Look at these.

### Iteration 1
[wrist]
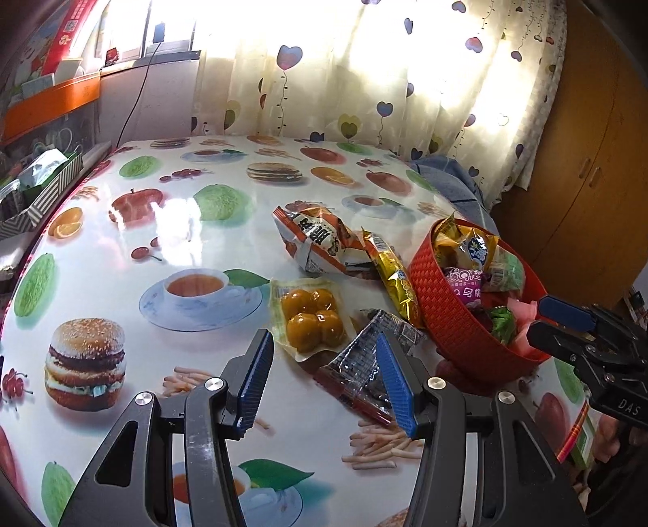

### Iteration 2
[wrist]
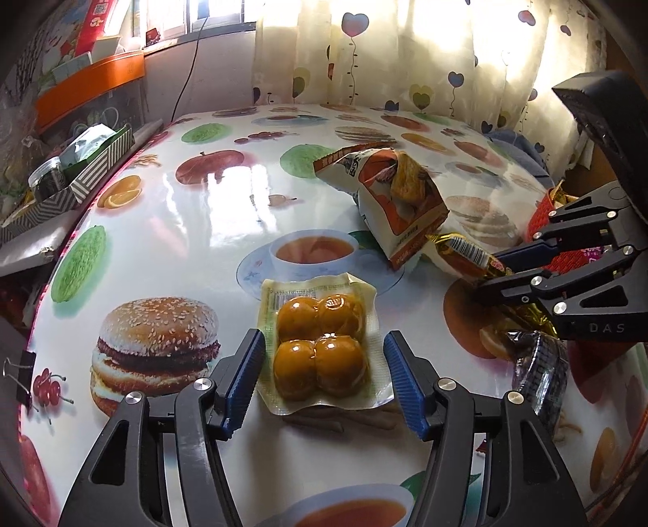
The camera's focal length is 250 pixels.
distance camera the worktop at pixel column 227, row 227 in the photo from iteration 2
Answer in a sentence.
Seen from the camera, the worktop at pixel column 227, row 227 in the photo from iteration 2 lies at a depth of 17.7 cm.
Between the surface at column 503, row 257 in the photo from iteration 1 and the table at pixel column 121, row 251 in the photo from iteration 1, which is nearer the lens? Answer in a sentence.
Out of the table at pixel column 121, row 251 in the photo from iteration 1 and the surface at column 503, row 257 in the photo from iteration 1, closest to the camera is the table at pixel column 121, row 251 in the photo from iteration 1.
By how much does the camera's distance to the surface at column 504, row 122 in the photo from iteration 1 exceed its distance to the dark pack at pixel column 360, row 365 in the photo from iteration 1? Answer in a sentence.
Subtracting the depth of the dark pack at pixel column 360, row 365 in the photo from iteration 1 from that of the surface at column 504, row 122 in the photo from iteration 1 gives 42.8 cm.
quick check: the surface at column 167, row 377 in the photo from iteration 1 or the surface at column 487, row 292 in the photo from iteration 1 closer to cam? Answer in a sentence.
In the comparison between the surface at column 167, row 377 in the photo from iteration 1 and the surface at column 487, row 292 in the photo from iteration 1, the closer to the camera is the surface at column 167, row 377 in the photo from iteration 1.
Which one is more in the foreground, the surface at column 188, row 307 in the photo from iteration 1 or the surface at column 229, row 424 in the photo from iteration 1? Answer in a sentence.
Looking at the surface at column 188, row 307 in the photo from iteration 1 and the surface at column 229, row 424 in the photo from iteration 1, the camera sits closer to the surface at column 229, row 424 in the photo from iteration 1.
